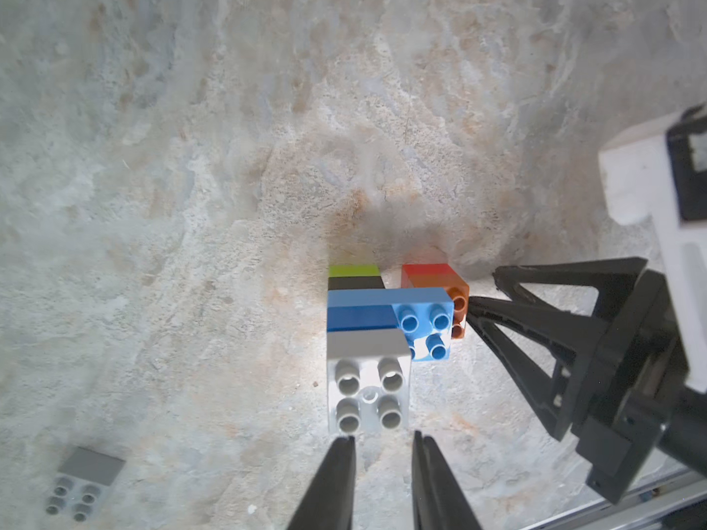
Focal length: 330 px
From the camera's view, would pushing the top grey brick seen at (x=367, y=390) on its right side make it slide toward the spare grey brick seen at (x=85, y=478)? yes
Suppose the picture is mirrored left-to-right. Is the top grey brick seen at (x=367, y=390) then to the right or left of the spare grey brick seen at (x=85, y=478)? left
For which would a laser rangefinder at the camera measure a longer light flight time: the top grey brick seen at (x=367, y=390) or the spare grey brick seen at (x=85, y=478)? the spare grey brick
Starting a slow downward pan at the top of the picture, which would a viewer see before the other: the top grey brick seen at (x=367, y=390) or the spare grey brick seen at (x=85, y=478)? the top grey brick
